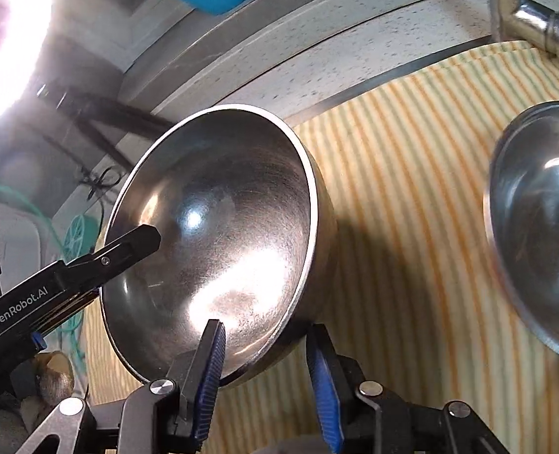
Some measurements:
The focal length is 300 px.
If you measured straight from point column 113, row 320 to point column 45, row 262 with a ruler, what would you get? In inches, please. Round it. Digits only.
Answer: 20
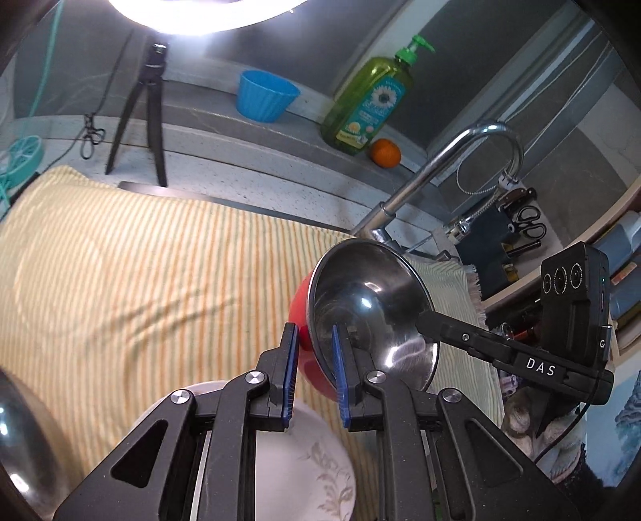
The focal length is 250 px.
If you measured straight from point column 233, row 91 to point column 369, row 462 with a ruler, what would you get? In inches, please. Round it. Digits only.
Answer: 25
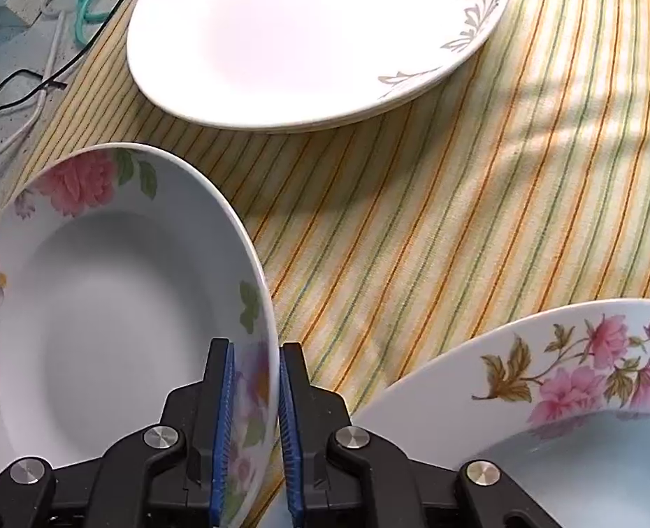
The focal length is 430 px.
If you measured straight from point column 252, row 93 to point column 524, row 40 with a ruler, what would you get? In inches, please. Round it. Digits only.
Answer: 5
